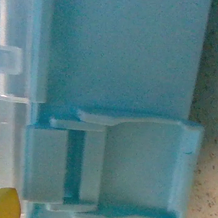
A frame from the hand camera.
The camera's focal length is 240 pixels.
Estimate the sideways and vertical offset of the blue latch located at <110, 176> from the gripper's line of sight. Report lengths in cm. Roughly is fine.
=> That's 0 cm left and 1 cm up.
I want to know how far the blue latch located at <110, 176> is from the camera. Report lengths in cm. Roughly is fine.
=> The camera is 9 cm from the blue latch located at <110, 176>.
